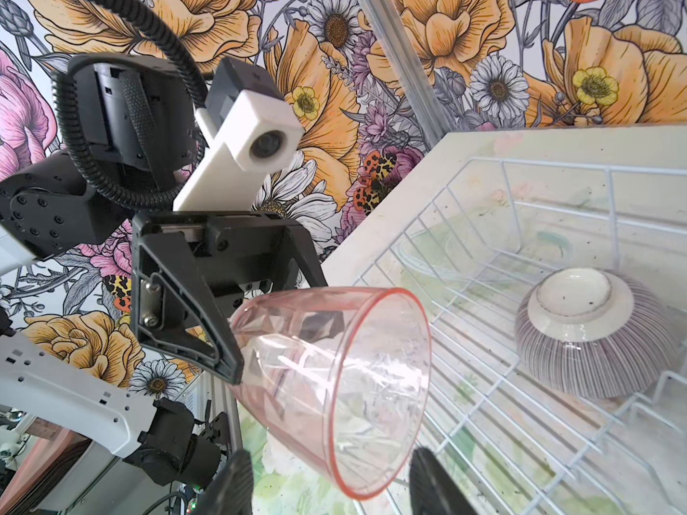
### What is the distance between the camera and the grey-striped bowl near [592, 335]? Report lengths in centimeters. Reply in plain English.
The depth of the grey-striped bowl near [592, 335] is 24.2 centimetres.

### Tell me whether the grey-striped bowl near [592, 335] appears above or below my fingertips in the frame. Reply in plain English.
The grey-striped bowl near [592, 335] appears above the fingertips in the frame.

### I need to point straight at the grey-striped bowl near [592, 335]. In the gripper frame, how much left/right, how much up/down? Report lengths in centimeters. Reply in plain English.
Aligning the claw with the grey-striped bowl near [592, 335] in the gripper frame takes 19.9 centimetres to the right and 5.5 centimetres down.

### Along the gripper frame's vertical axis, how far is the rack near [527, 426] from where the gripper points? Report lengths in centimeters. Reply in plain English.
The gripper's vertical error to the rack near [527, 426], expressed in its own frame, is 15.7 centimetres down.

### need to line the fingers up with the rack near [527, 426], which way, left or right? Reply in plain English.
To grasp the rack near [527, 426], the jaws have to slide right.

